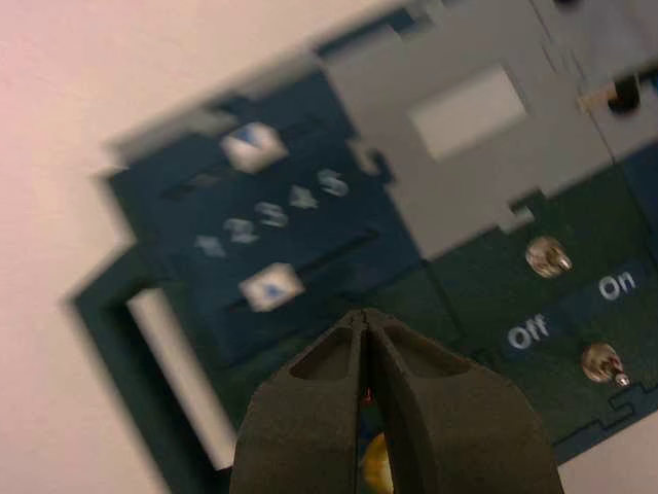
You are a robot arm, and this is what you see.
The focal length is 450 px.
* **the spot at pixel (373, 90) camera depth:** 8 inches
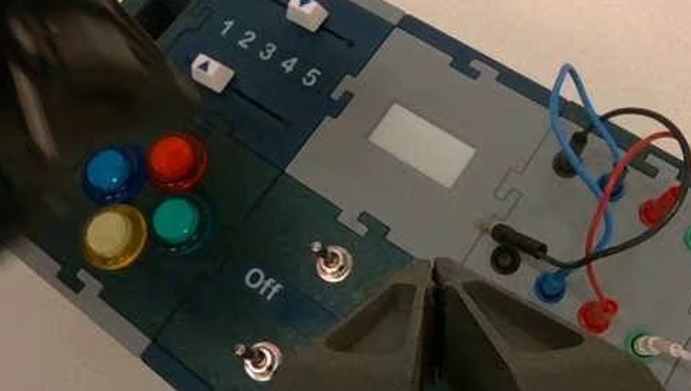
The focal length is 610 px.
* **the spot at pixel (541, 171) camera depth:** 11 inches
